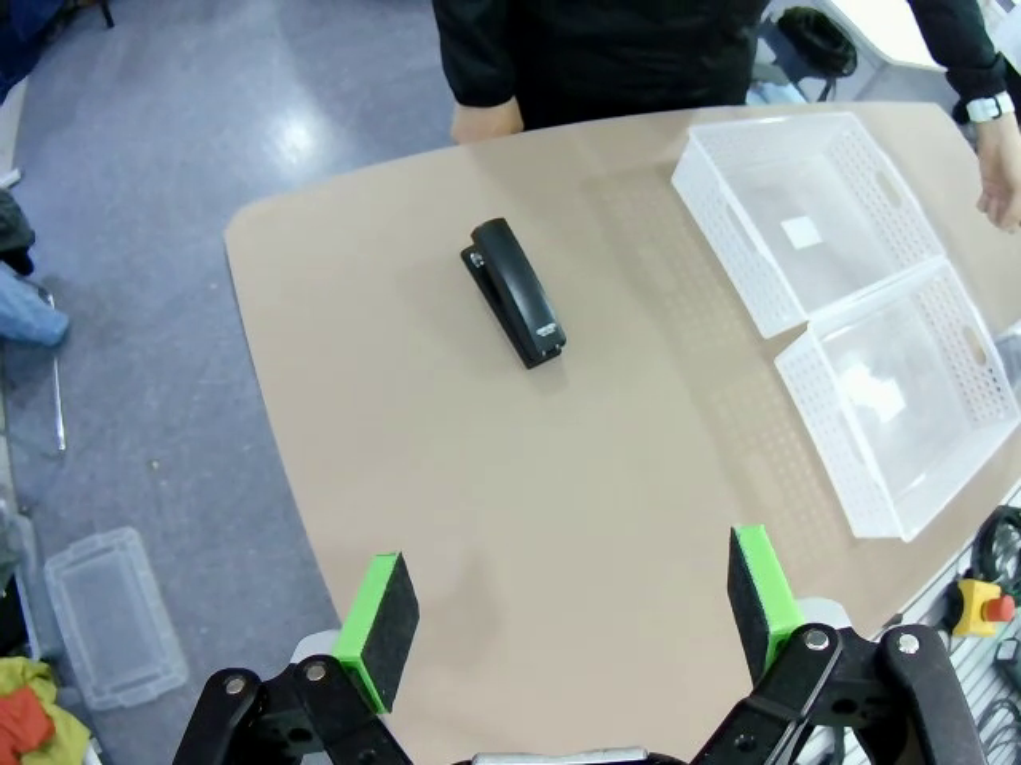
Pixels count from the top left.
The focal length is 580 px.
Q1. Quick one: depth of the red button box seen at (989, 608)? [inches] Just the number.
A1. 21.9

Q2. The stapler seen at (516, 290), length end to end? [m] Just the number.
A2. 0.117

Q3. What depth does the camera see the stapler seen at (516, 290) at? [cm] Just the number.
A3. 43.5

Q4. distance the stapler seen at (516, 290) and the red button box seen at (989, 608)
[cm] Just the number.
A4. 76.0

